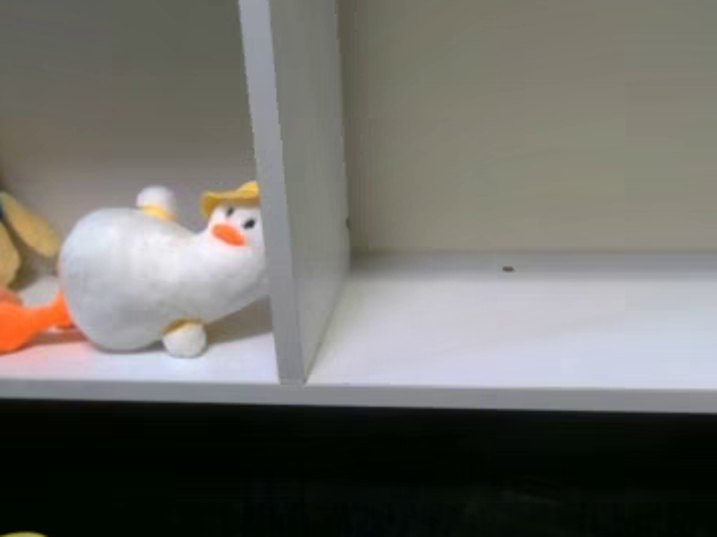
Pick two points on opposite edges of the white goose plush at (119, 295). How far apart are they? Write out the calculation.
Physical size ≈ 7.4 cm
Edge pixels: (114, 209), (123, 349)
Size in the image = √((123 − 114)² + (349 − 209)²) = 140 px
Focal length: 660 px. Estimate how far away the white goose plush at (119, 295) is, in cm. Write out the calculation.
Distance from the camera = focal length × physical size / size in the image = 660 × 7.4 / 140 = 34.9 cm
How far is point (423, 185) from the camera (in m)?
0.47
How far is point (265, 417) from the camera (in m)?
0.46
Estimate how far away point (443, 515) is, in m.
0.36
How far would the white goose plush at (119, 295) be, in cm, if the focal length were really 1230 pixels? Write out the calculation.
Distance from the camera = focal length × physical size / size in the image = 1230 × 7.4 / 140 = 65.0 cm
